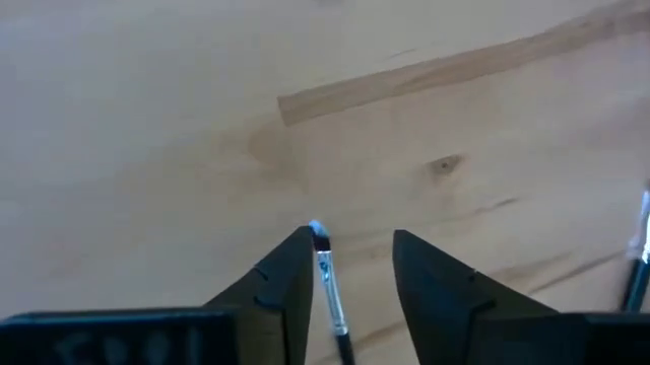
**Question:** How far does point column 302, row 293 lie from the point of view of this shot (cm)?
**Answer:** 8.1

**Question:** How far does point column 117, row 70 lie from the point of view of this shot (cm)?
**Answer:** 11.3

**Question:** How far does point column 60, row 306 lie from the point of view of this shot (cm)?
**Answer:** 11.9

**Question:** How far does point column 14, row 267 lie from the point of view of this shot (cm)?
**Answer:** 11.4

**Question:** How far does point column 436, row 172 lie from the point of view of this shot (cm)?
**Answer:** 14.9

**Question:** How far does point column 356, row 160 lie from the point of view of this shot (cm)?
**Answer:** 13.9

